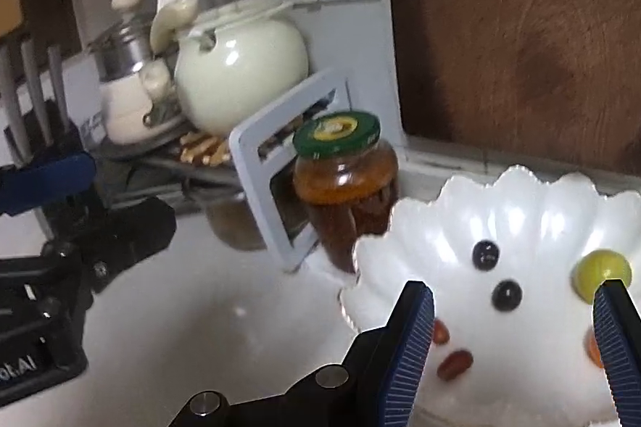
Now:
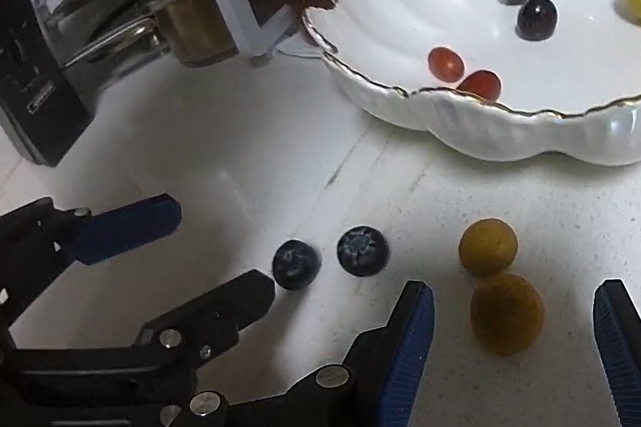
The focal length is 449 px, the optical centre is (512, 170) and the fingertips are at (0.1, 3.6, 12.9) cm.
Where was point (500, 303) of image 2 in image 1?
out of view
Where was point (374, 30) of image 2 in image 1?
[385, 295]
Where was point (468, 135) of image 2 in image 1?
[443, 411]
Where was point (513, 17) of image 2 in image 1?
[491, 286]
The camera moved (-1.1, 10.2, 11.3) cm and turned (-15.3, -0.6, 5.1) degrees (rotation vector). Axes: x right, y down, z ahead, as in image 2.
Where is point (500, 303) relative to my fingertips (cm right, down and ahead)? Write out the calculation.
Same point in image 1: out of view, so can't triangulate
Depth ≈ 14.5 cm
Right of the camera = (x - centre x) × depth / focal length = (500 - 512) × 14.5 / 449 = -0.4 cm
Down from the camera = (y - centre y) × depth / focal length = (303 - 170) × 14.5 / 449 = 4.3 cm
From the fingertips = (right, down, depth) - fingertips = (-0.4, 4.3, 14.5) - (0.1, 3.6, 12.9) = (-0.5, 0.7, 1.6) cm
Between the fingers? maybe
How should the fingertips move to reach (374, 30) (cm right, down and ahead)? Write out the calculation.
Same point in image 1: (385, 295)
Lens distortion: too large to triangulate
Depth ≈ 26.1 cm
Right of the camera ≈ -8.6 cm
Down from the camera ≈ -8.8 cm
From the fingertips = (right, down, depth) - fingertips = (-8.6, -8.8, 26.1) - (0.1, 3.6, 12.9) = (-8.7, -12.4, 13.2) cm
Between the fingers? no
